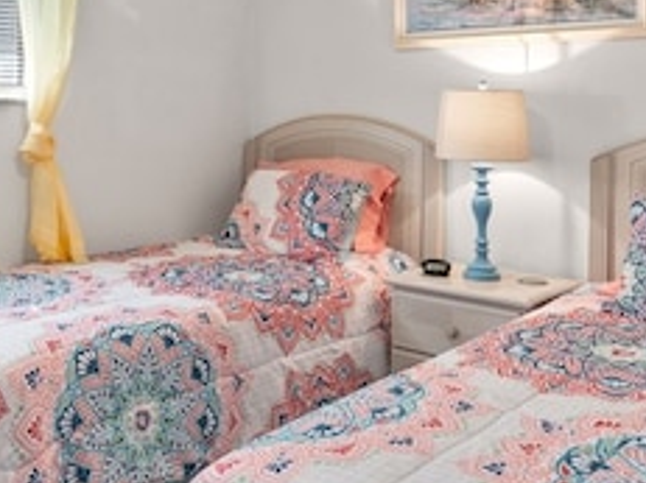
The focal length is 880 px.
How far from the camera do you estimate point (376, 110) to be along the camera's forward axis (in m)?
3.76

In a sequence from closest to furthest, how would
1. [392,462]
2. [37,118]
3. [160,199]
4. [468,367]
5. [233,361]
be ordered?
[392,462] < [468,367] < [233,361] < [37,118] < [160,199]

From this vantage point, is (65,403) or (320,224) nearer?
(65,403)

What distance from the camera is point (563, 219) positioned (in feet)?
10.9

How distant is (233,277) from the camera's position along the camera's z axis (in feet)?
9.99

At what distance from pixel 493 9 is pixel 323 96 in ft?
2.93

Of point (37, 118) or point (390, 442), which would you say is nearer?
point (390, 442)

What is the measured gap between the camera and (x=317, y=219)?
3515mm

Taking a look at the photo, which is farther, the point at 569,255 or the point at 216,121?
the point at 216,121

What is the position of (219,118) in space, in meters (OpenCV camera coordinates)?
(-0.49, -0.58, 4.05)

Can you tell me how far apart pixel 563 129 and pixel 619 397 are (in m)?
1.51

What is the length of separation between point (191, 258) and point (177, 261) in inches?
2.9

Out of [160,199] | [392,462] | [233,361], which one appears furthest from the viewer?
[160,199]

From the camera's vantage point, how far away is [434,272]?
3.30 m

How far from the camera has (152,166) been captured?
3.76 m

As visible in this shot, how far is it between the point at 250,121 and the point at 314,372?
1607mm

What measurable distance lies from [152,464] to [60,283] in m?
0.77

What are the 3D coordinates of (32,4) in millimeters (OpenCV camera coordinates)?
(-1093, -889, 3131)

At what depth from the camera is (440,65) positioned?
11.7 feet

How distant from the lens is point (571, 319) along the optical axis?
2.61 meters

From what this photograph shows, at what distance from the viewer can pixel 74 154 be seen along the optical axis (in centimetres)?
343

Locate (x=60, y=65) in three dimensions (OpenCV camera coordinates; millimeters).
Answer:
(-1001, -669, 3212)

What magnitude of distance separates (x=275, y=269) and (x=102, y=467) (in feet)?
3.51
